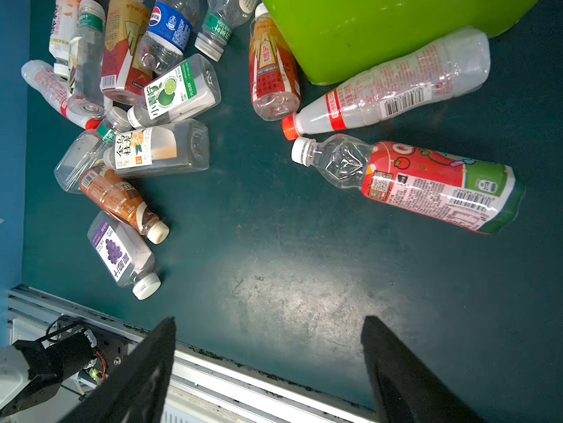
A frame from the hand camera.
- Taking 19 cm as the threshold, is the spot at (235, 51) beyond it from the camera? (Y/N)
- Y
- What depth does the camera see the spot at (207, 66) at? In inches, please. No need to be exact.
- ~13 in
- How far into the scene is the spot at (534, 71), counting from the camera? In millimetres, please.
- ~249 mm
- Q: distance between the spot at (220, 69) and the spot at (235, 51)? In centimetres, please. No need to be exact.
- ~3 cm
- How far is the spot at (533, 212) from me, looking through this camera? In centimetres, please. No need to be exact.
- ~26 cm
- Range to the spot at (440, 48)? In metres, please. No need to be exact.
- ~0.22 m
